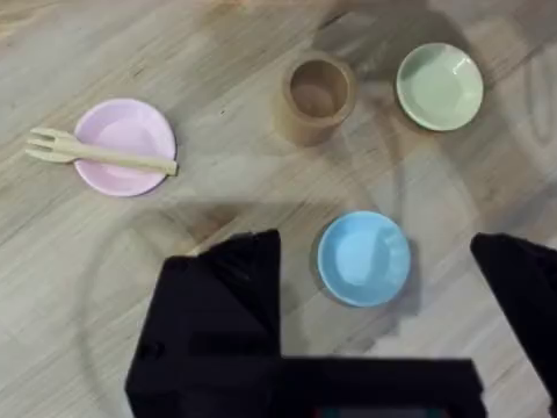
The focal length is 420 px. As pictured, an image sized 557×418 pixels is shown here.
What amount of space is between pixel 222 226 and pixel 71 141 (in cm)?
13.3

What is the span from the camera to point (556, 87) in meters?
0.40

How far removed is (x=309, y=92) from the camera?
1.180 feet

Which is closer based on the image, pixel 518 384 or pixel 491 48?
pixel 518 384

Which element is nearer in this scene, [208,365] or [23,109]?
[208,365]

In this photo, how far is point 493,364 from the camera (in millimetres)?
365

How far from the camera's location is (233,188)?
354 mm

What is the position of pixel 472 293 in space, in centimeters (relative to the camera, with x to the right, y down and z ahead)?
(17.1, 7.4, 36.9)

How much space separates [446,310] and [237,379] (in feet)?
0.95

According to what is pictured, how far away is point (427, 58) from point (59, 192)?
0.33 meters

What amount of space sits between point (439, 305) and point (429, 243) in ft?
0.18

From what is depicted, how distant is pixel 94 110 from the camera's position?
0.34 metres

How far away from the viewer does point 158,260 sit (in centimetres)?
34.2

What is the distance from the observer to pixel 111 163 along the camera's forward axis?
0.34 metres

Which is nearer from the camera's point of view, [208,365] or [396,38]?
[208,365]

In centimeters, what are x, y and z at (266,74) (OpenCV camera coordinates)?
(-1.1, -11.6, 36.7)

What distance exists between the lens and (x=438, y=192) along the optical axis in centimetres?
37.5
